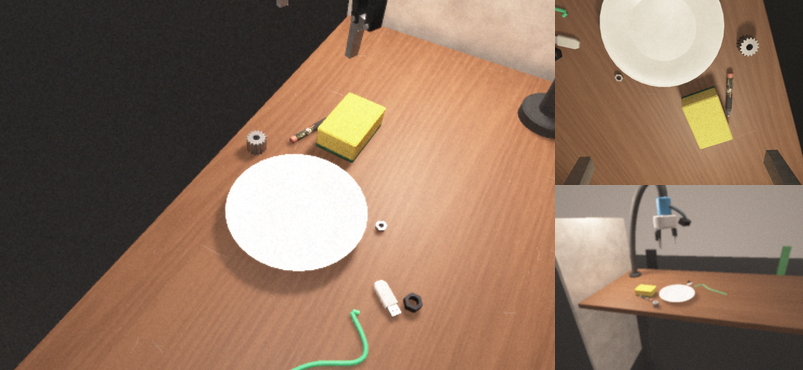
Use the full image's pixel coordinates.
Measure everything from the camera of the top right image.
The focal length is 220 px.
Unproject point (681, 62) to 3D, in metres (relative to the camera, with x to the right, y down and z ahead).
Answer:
(0.004, -0.051, 0.370)

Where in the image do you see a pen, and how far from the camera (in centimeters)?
(729,92), 39.4 centimeters

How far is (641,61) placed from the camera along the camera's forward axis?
1.205ft

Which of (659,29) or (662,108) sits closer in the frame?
(659,29)

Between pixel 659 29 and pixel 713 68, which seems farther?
pixel 713 68

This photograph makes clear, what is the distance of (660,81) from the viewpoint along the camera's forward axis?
0.373 meters

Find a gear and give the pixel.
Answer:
(749,47)

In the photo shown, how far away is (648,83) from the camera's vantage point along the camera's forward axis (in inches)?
14.60

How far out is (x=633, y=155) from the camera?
470 mm

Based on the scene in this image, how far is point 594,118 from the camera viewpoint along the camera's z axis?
42.6 centimetres

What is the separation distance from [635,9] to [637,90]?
0.142 m

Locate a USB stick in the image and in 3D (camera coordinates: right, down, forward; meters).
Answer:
(565,41), at (-0.182, -0.082, 0.350)

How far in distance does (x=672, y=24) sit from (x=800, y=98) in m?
1.354

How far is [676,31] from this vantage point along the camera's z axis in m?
0.351

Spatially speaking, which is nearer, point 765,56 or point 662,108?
point 765,56

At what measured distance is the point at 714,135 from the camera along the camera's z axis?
1.317 feet

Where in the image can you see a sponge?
(706, 117)

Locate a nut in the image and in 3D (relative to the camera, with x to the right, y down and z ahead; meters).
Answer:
(617,78), at (-0.108, -0.025, 0.387)

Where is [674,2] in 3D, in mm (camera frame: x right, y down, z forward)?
(-7, -138, 331)

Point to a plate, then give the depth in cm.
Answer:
[662,31], 35.0 cm

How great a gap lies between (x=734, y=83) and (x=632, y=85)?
0.608 feet

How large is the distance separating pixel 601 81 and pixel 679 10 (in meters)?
0.185

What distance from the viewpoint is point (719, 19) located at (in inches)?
12.88
